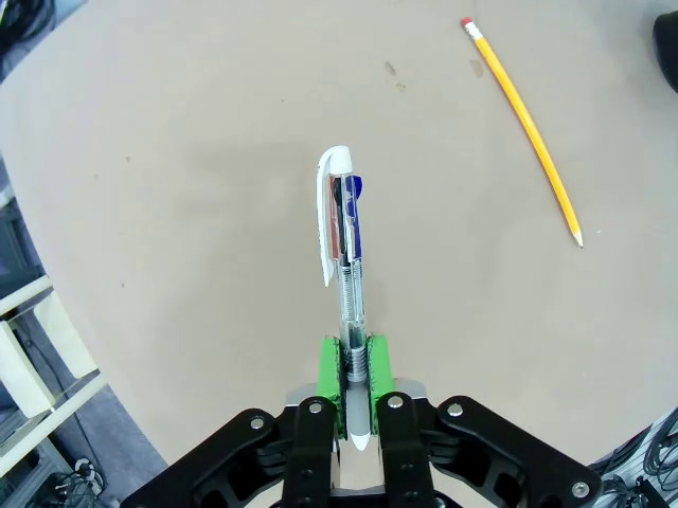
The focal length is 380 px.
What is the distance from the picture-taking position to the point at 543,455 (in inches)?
3.03

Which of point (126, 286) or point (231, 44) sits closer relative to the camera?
point (231, 44)

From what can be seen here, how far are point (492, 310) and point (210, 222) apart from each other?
0.211 m

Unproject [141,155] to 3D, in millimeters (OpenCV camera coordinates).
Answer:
(-139, -73, 239)

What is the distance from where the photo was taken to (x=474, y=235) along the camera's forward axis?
253 millimetres

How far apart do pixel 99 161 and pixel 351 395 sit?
24.1cm

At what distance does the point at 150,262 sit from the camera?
10.21 inches

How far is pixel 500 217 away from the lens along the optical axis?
0.819ft

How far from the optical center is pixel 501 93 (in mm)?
228

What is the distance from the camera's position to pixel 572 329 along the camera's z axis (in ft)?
0.892

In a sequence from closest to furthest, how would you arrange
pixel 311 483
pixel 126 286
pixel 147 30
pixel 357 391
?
pixel 311 483
pixel 357 391
pixel 147 30
pixel 126 286

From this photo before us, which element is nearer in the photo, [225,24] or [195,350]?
[225,24]

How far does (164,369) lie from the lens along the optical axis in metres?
0.282

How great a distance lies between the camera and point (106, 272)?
0.858ft

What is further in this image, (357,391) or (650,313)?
(650,313)

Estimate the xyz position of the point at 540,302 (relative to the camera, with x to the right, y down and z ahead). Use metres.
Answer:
(0.155, 0.033, 0.266)

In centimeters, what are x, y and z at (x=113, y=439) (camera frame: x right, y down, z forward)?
(-97.9, 78.9, 134.1)

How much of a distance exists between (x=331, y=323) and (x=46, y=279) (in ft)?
4.077

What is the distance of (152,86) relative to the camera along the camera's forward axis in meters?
0.227

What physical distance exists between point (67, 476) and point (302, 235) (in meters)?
1.957

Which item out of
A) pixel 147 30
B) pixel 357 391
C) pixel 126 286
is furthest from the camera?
pixel 126 286

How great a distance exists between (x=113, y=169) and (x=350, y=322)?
216mm

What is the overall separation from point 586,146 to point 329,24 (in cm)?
20.2
